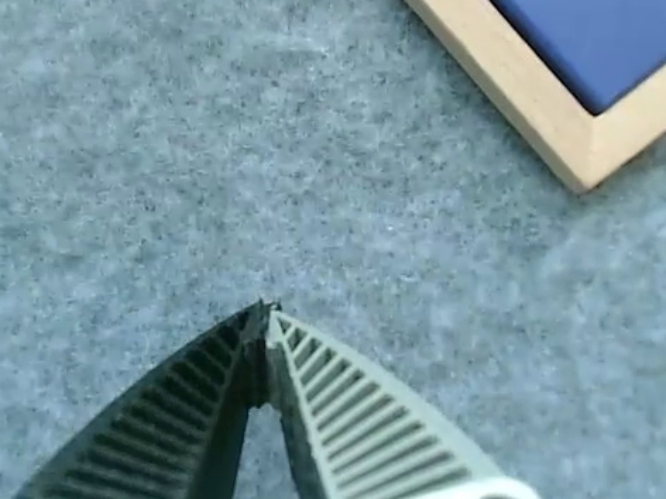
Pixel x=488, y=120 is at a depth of 0.133 m.
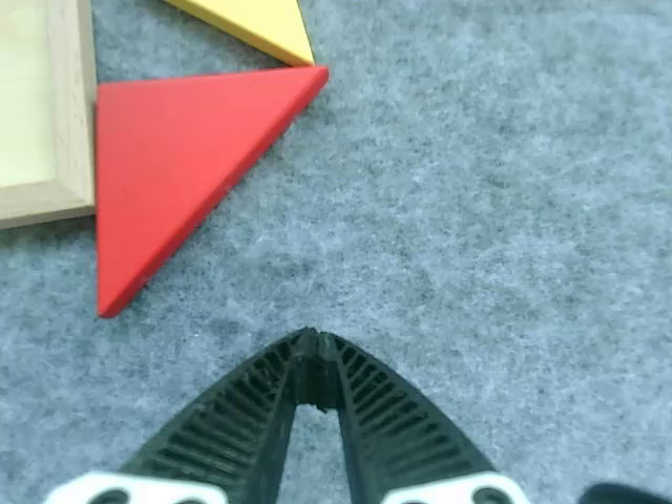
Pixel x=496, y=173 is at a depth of 0.145 m.
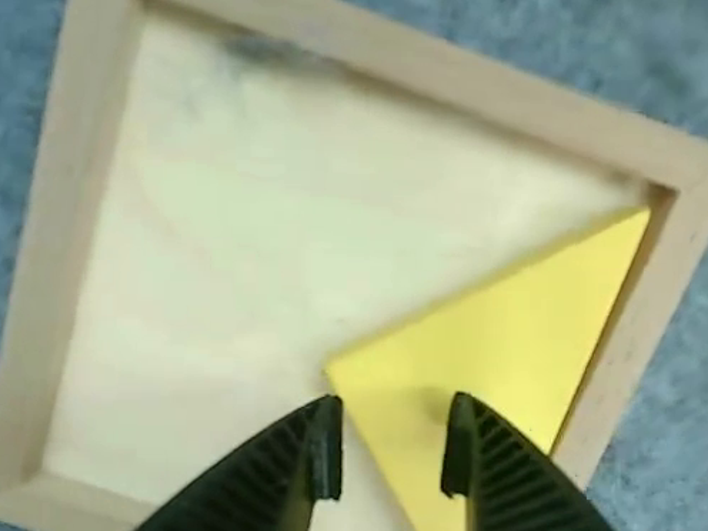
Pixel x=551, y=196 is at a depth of 0.125 m.
